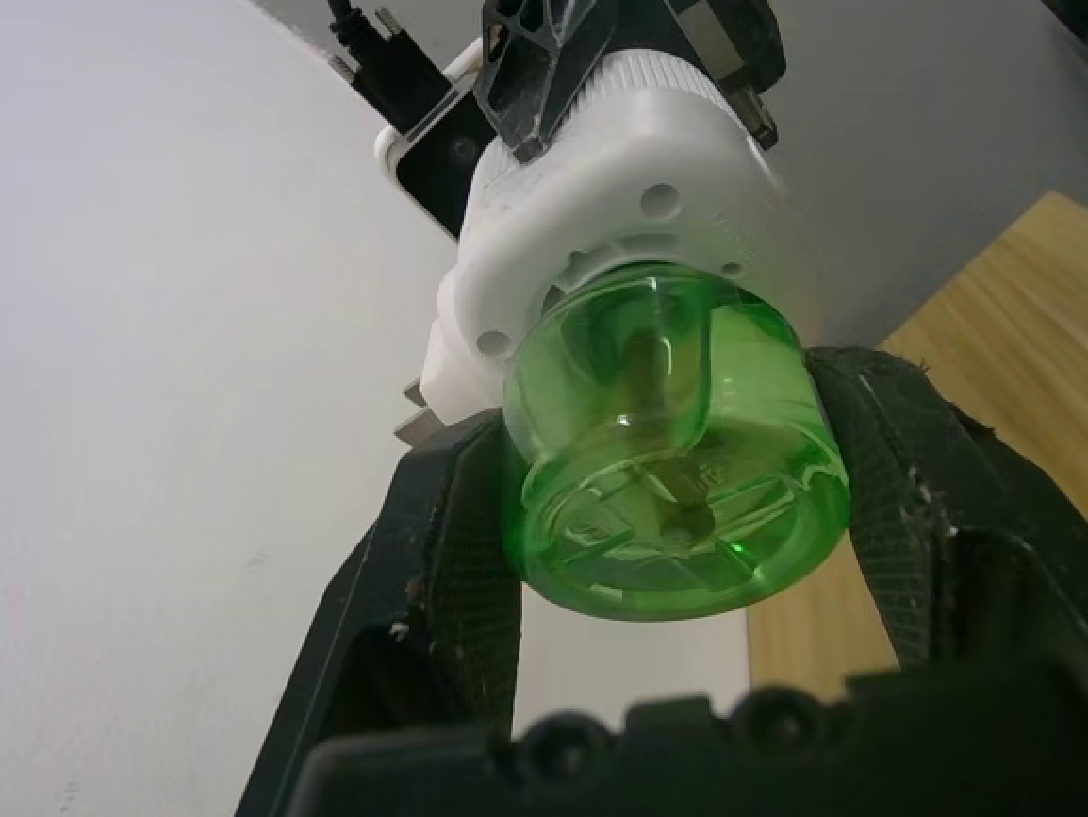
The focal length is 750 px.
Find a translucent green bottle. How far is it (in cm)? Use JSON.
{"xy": [685, 483], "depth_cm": 8.9}
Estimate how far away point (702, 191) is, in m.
0.106
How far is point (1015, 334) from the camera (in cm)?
45.2
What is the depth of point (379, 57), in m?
0.180
